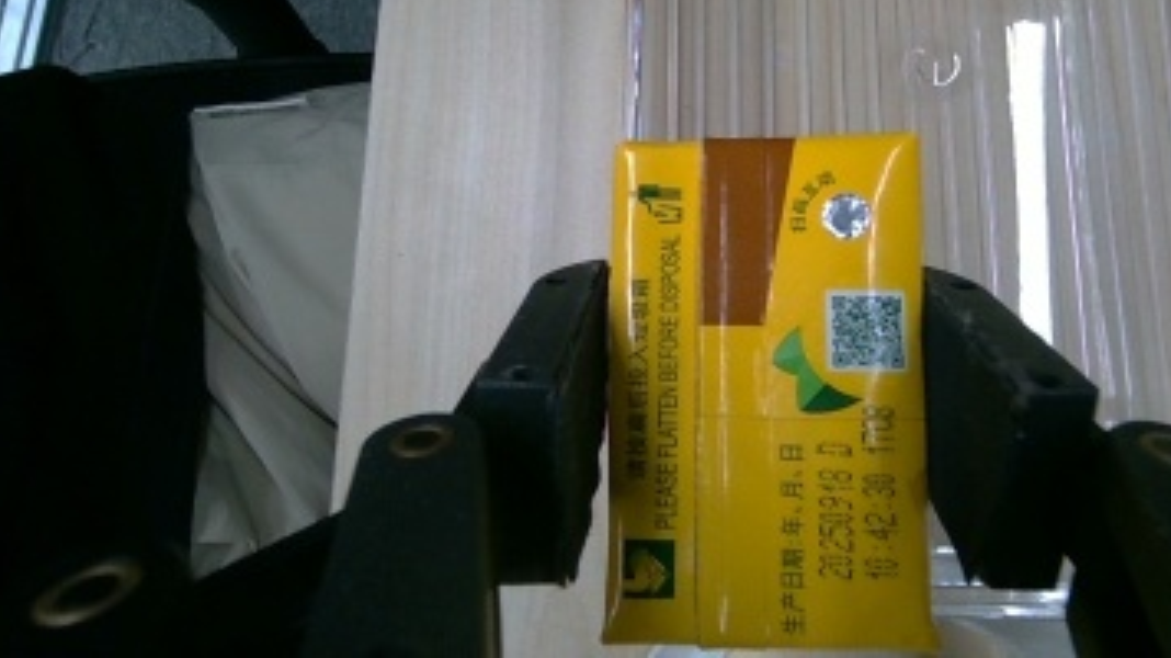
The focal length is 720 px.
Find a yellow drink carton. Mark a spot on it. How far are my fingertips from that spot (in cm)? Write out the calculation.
Where the fingertips would meet: pixel (736, 304), depth ≈ 11.2 cm
Yellow drink carton: pixel (764, 396), depth ≈ 7.2 cm
Ahead = object depth - fingertip depth = 7.2 - 11.2 = -4.0 cm
Right of the fingertips ≈ 0.0 cm
Down from the fingertips ≈ 0.7 cm
Distance = √(ahead² + right² + down²) = √((-4.0)² + 0.0² + 0.7²) = 4.1 cm
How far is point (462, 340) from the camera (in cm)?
20.7
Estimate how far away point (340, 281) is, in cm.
30.5
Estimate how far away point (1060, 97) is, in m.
0.21
